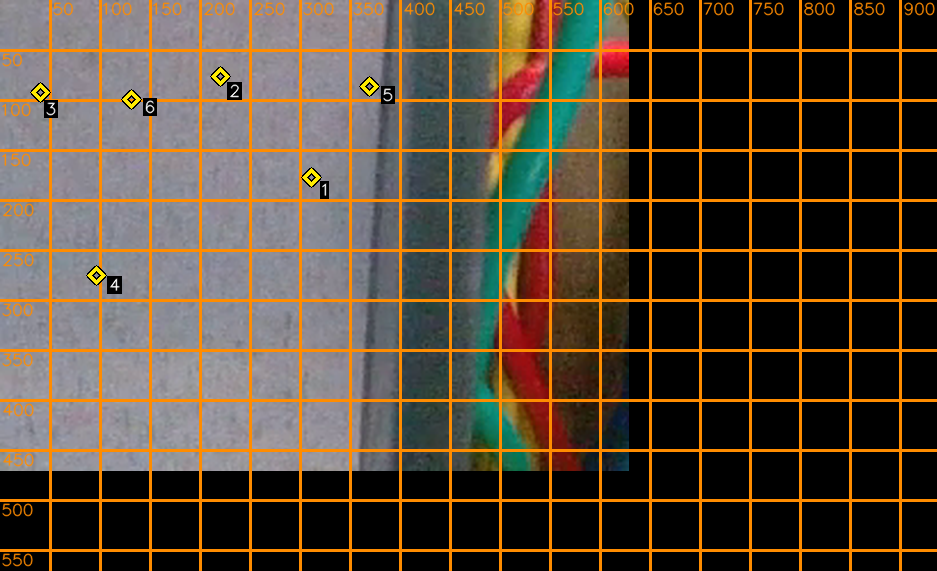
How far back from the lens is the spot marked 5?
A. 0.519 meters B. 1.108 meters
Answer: A.
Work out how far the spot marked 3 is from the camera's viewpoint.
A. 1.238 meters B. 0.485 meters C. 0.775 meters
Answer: B.
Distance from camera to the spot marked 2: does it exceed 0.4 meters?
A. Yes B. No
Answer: A.
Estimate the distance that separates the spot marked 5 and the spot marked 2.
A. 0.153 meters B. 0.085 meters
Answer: B.
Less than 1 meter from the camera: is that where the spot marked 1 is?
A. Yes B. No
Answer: A.
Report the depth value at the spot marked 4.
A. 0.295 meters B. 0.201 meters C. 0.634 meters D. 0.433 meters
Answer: D.
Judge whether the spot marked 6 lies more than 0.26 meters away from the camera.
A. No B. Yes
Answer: B.
